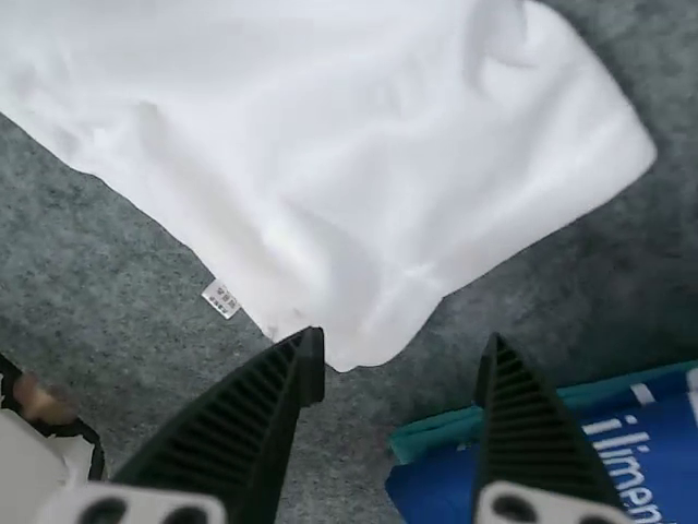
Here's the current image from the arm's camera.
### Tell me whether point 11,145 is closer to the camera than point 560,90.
nope

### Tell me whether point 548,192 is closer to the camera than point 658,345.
yep

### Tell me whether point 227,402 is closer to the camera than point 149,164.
yep

